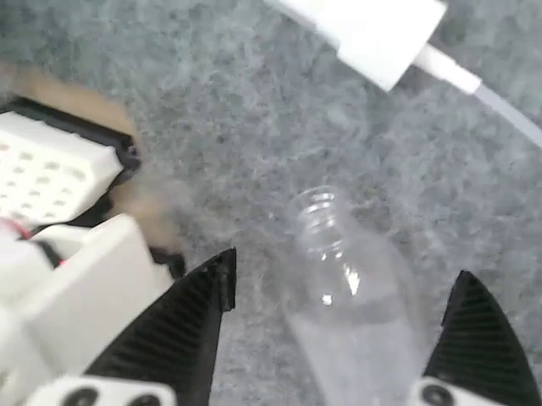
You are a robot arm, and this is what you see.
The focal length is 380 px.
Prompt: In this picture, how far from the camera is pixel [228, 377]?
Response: 200mm from the camera.

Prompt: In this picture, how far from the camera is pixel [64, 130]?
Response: 144mm from the camera.

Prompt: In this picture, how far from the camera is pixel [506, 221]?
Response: 125mm from the camera.

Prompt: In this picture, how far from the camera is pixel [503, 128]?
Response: 113mm from the camera.

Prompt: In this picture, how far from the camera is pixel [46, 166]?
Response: 135mm from the camera.

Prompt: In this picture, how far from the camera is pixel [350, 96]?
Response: 121mm from the camera.

